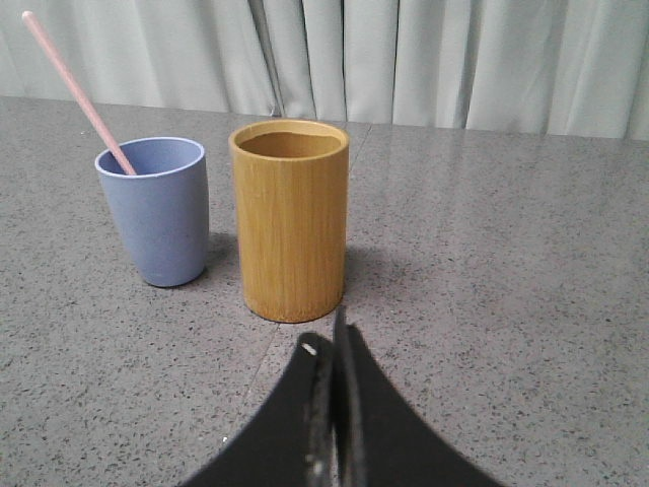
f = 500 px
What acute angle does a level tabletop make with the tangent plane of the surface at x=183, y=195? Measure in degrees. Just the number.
86
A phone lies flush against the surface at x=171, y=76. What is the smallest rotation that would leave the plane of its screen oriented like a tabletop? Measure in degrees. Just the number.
88
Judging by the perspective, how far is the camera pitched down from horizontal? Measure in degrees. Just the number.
32
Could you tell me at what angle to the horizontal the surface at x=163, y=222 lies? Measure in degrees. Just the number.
85
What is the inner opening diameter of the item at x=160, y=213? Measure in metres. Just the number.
0.071
